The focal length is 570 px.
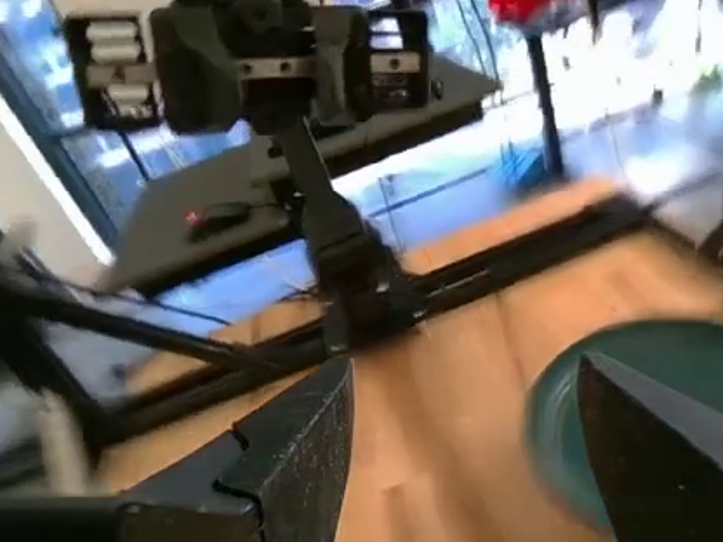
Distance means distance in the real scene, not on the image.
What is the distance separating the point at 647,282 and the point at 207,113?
521mm

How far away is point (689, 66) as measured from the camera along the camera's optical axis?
3.084 meters

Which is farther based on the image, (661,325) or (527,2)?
(527,2)

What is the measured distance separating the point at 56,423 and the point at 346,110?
55.2 centimetres

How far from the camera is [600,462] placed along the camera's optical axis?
0.297 ft

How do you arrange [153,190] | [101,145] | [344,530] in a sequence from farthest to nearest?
[101,145] > [153,190] > [344,530]

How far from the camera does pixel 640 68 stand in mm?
3112

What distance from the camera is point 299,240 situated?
986mm

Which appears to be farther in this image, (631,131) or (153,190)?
(631,131)

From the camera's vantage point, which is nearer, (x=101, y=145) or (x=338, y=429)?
(x=338, y=429)

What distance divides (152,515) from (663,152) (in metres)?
3.007

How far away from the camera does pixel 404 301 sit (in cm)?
69.3

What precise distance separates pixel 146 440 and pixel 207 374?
103 millimetres

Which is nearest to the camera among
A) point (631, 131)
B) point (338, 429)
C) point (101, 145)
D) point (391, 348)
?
point (338, 429)

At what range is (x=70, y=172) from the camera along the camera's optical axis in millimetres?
3433

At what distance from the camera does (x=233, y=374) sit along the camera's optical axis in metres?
0.720

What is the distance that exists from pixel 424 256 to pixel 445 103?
30.4 centimetres

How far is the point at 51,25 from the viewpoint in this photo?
3.132 metres

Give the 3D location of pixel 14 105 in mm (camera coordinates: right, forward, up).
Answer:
(-1870, 3244, 899)

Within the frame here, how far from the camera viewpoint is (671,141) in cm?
265.0

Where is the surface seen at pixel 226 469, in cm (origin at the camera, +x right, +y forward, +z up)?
(-1.5, 6.4, -2.2)

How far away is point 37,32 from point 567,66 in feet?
9.416

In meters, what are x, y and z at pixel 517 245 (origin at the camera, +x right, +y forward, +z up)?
(0.210, 0.744, 0.034)
